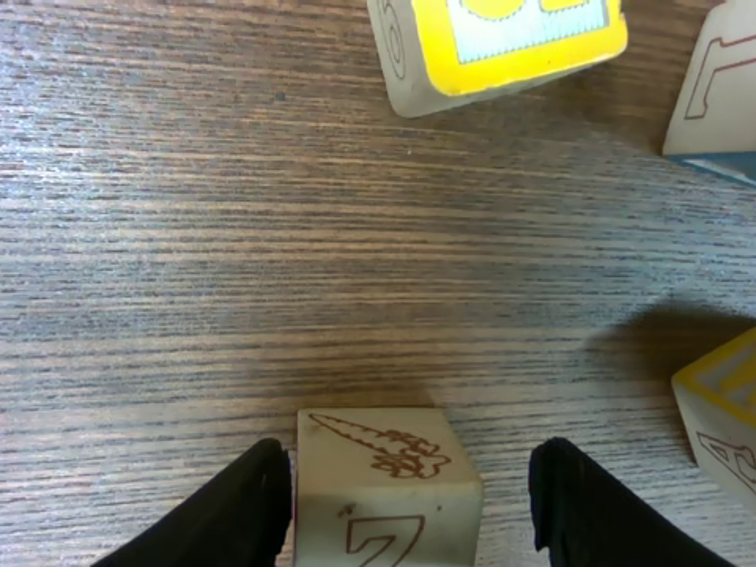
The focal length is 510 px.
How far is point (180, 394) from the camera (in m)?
0.101
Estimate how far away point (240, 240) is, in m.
0.098
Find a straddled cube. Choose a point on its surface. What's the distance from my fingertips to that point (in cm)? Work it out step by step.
Where the fingertips would meet: pixel (415, 465), depth ≈ 9.5 cm
Straddled cube: pixel (383, 506), depth ≈ 8.0 cm
Forward = object depth − fingertip depth = 8.0 − 9.5 = -1.5 cm
Right of the fingertips ≈ -0.5 cm
Down from the fingertips ≈ 0.1 cm
Distance = √(forward² + right² + down²) = √((-1.5)² + (-0.5)² + 0.1²) = 1.6 cm
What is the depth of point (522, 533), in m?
0.126
